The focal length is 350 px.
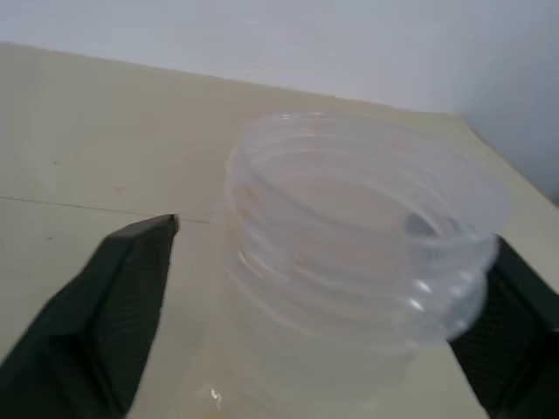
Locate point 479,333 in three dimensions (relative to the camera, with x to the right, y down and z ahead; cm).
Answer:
(4.5, 2.7, 7.4)

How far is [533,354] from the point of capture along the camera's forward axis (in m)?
0.063

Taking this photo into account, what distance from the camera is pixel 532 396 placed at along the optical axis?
6.5 centimetres

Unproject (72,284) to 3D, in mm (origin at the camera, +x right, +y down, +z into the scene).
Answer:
(-39, 15, 66)

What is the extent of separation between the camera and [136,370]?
72 mm

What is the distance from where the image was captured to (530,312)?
0.213 feet

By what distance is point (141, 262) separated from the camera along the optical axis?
0.239 ft

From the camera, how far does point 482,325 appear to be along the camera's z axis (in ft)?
0.239

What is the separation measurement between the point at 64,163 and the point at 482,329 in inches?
12.87

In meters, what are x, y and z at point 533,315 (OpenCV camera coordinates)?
(0.049, 0.020, 0.064)

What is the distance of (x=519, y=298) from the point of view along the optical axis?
0.220ft

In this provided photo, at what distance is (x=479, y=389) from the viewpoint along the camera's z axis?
8.3cm

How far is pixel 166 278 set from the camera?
93 mm

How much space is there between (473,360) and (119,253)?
0.082m

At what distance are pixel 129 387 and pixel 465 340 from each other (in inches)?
2.91

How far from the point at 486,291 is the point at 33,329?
88 mm
